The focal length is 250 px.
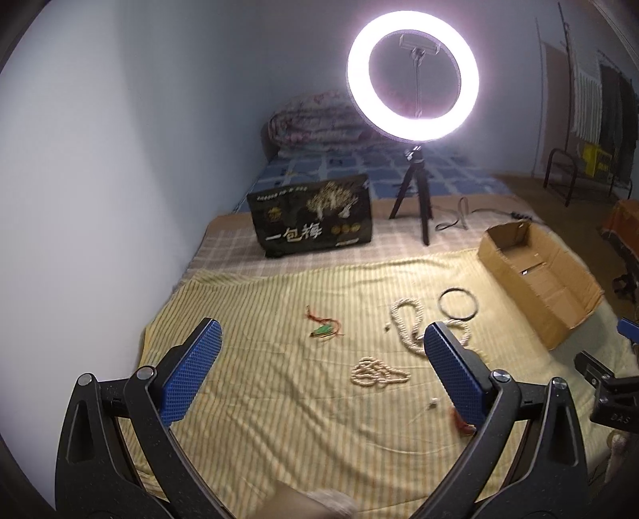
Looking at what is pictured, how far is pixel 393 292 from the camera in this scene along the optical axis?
1.292 feet

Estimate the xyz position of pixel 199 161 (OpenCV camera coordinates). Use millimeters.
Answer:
(-332, -249, 586)

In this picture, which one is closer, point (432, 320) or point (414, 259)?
point (432, 320)

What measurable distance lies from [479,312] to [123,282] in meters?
0.59

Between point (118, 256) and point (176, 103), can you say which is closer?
point (118, 256)

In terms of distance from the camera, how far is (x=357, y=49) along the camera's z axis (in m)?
0.30

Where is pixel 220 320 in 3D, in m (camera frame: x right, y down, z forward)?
(-0.168, 0.116, 0.381)

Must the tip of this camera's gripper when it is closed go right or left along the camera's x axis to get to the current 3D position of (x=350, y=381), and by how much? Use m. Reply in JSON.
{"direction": "right", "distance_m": 0.039}

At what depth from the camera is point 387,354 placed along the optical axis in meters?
0.31

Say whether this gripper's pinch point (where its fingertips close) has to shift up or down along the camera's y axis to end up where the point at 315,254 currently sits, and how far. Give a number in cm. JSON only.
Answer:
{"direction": "up", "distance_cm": 3.0}

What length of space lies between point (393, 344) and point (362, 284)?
0.420ft

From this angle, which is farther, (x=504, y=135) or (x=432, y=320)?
(x=504, y=135)

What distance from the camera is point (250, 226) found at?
2.065 feet

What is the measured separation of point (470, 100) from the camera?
1.122 ft

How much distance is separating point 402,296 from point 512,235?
299 millimetres

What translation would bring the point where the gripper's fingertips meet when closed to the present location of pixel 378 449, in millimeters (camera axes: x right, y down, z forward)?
(65, 189, 74)

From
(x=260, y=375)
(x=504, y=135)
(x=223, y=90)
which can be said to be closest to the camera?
(x=260, y=375)

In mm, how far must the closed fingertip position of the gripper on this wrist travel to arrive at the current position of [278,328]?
257

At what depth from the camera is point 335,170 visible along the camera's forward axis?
955 mm

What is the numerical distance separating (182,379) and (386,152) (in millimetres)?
1219

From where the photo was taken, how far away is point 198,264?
0.52 m

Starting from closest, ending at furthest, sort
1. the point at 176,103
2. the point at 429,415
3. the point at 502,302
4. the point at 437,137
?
the point at 429,415, the point at 502,302, the point at 437,137, the point at 176,103

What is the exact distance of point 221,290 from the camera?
443 millimetres

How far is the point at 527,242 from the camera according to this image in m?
0.41

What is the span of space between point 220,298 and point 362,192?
0.34 meters

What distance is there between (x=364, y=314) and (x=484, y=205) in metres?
0.52

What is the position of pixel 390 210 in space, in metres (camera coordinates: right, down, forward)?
(0.183, -0.106, 0.614)
